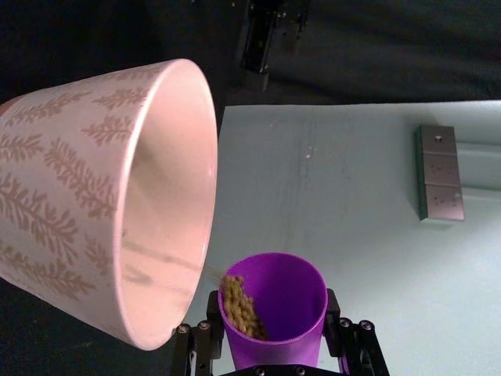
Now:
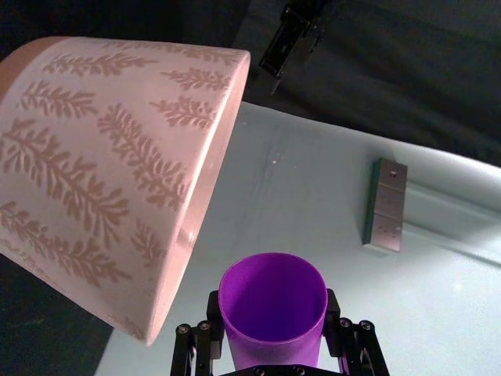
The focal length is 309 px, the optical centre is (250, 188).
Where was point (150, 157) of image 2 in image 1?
[85, 177]
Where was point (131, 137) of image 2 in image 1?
[70, 163]
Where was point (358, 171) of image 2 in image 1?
[398, 145]
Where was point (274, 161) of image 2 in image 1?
[308, 155]
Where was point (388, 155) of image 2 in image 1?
[429, 120]
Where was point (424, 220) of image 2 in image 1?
[487, 180]
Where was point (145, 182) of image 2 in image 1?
[84, 200]
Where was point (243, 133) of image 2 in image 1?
[270, 135]
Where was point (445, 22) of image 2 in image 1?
out of view
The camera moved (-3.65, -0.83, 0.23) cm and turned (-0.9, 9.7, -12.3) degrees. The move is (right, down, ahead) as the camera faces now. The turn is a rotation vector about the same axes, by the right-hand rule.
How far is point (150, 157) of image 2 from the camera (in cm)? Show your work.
In image 1: (85, 177)
Lens distortion: small
Without the rotation = (85, 177) rotated by (0.9, -9.7, 12.3) degrees = (18, 126)
Parallax in x = 18 - 150 = -132 px
Pixels from centre = 18 - 250 = -232 px
Depth = (focal length × move right - pixels from centre × move ahead) / parallax = (309 × (-3.65) - (-232) × 0.23) / (-132) = (-1127.85 - (-53.36)) / (-132) = -1074.49 / (-132) = 8.1 cm
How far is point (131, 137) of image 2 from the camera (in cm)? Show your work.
In image 1: (70, 163)
Lens distortion: small
Without the rotation = (70, 163) rotated by (0.9, -9.7, 12.3) degrees = (3, 106)
Parallax in x = 3 - 131 = -128 px
Pixels from centre = 3 - 250 = -247 px
Depth = (focal length × move right - pixels from centre × move ahead) / parallax = (309 × (-3.65) - (-247) × 0.23) / (-128) = (-1127.85 - (-56.81)) / (-128) = -1071.04 / (-128) = 8.4 cm
